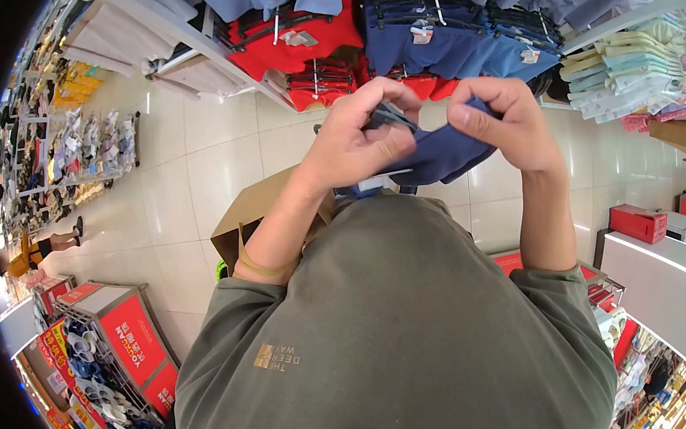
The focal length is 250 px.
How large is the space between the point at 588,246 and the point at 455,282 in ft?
7.617

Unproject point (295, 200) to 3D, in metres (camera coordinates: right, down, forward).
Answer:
(-0.051, -0.015, 0.269)

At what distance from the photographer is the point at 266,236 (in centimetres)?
29.5

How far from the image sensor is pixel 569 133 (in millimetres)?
1192

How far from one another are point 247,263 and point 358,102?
0.240 meters

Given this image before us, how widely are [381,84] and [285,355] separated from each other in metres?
0.236

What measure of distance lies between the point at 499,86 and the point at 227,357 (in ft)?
1.096

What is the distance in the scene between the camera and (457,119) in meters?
0.172

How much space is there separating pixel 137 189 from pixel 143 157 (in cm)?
30.2

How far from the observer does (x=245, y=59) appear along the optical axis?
584 millimetres

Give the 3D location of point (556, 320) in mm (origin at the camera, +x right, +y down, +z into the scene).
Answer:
(208, 108, 166)

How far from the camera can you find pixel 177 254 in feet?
5.662

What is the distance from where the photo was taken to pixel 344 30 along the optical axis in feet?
1.923

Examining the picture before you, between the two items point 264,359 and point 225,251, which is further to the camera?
point 225,251

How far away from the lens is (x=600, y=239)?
4.265ft

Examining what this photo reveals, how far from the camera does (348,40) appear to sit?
64.9 cm

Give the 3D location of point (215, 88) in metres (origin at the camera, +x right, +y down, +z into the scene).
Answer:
(-0.512, -0.483, 0.804)

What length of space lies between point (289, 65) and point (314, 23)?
238 millimetres

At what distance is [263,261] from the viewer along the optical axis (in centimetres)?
30.3
